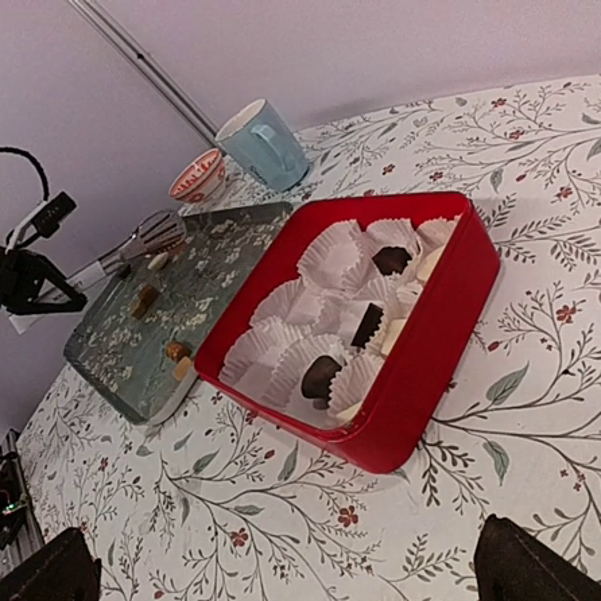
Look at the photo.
Question: distance from fingertips to the flowery cloth at [235, 535]?
Answer: ~236 mm

